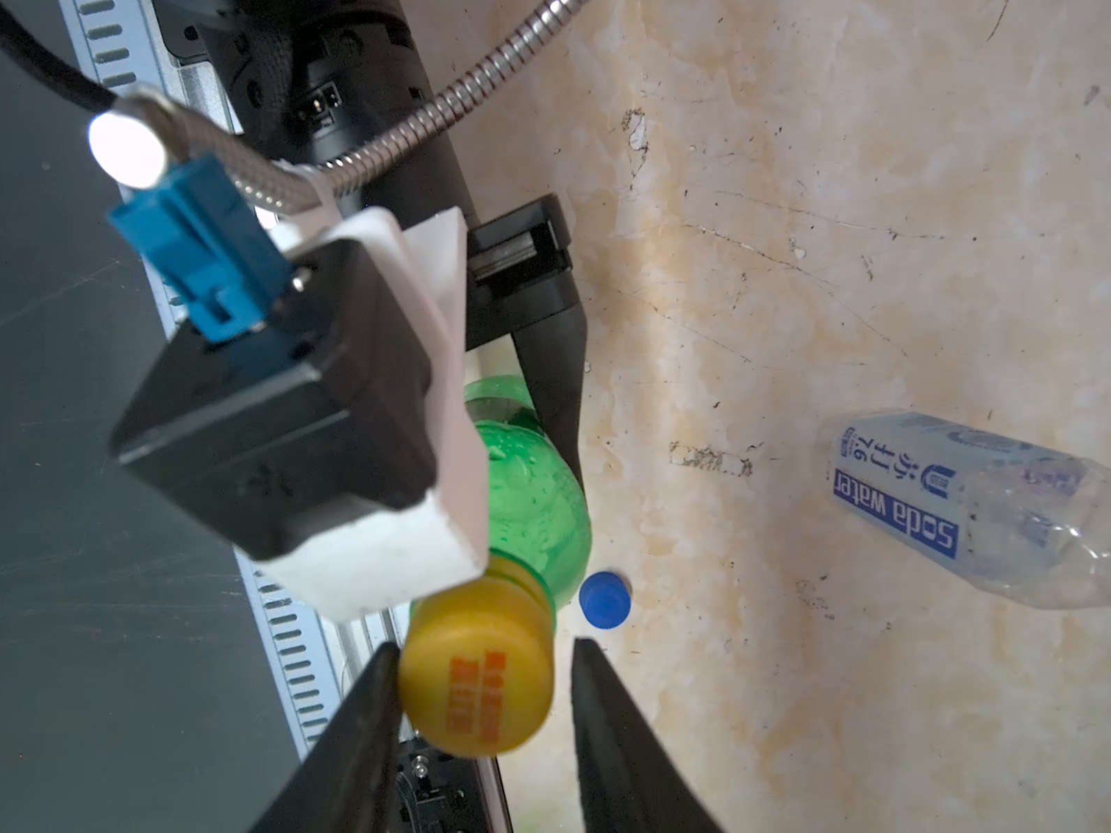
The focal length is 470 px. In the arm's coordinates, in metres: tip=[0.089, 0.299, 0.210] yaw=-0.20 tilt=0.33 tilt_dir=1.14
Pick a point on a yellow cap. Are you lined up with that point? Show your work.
Yellow cap: at (475, 686)
Going straight down, the gripper lands at: (492, 676)
Gap right in the image ≈ -0.004 m
Gap up in the image ≈ 0.004 m
Image right, in the arm's axes = (cos(yaw), sin(yaw)) = (cos(-0.20), sin(-0.20)) = (0.980, -0.199)
Image up, in the arm's axes = (-sin(yaw), cos(yaw)) = (0.199, 0.980)
Move = gap right × image right + gap up × image up = -0.004 × (0.980, -0.199) + 0.004 × (0.199, 0.980) = (-0.003, 0.005) m
Goal = tip + move = (0.089, 0.299) + (-0.003, 0.005) = (0.086, 0.304) m
Distance to move = √((-0.003)² + 0.005²) = 0.006 m
Lined up (within 0.02 m)? 0.006 < 0.02, so yes
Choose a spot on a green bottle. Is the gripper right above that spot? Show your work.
Green bottle: at (532, 505)
Going straight down, the gripper lands at: (492, 676)
Gap right in the image ≈ 0.013 m
Gap up in the image ≈ 0.023 m
Image right, in the arm's axes = (cos(yaw), sin(yaw)) = (cos(-0.20), sin(-0.20)) = (0.980, -0.199)
Image up, in the arm's axes = (-sin(yaw), cos(yaw)) = (0.199, 0.980)
Move = gap right × image right + gap up × image up = 0.013 × (0.980, -0.199) + 0.023 × (0.199, 0.980) = (0.017, 0.020) m
Goal = tip + move = (0.089, 0.299) + (0.017, 0.020) = (0.106, 0.319) m
Distance to move = √(0.017² + 0.020²) = 0.026 m
Lined up (within 0.02 m)? 0.026 ≥ 0.02, so no
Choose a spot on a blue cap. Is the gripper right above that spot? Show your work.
Blue cap: at (605, 599)
Going straight down, the gripper lands at: (492, 676)
Gap right in the image ≈ 0.090 m
Gap up in the image ≈ -0.094 m (as if seen from straight overhead; perspective puts the point's pixel above the landing spot)
Image right, in the arm's axes = (cos(yaw), sin(yaw)) = (cos(-0.20), sin(-0.20)) = (0.980, -0.199)
Image up, in the arm's axes = (-sin(yaw), cos(yaw)) = (0.199, 0.980)
Move = gap right × image right + gap up × image up = 0.090 × (0.980, -0.199) + (-0.094) × (0.199, 0.980) = (0.069, -0.110) m
Goal = tip + move = (0.089, 0.299) + (0.069, -0.110) = (0.158, 0.189) m
Distance to move = √(0.069² + (-0.110)²) = 0.130 m
Lined up (within 0.02 m)? 0.130 ≥ 0.02, so no
